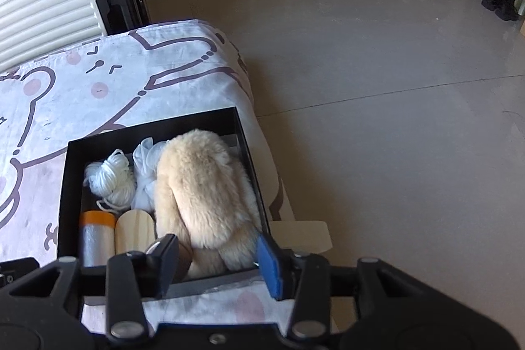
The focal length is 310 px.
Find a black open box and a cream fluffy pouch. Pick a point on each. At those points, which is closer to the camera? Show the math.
Black open box: at (151, 130), depth ≈ 34.3 cm
Cream fluffy pouch: at (206, 192), depth ≈ 27.5 cm
Depths: 27.5 < 34.3
Closer: cream fluffy pouch
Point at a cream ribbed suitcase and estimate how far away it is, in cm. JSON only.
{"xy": [27, 17], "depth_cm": 48.7}
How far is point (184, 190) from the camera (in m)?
0.28
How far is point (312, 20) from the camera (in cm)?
85.9
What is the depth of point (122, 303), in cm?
6.5
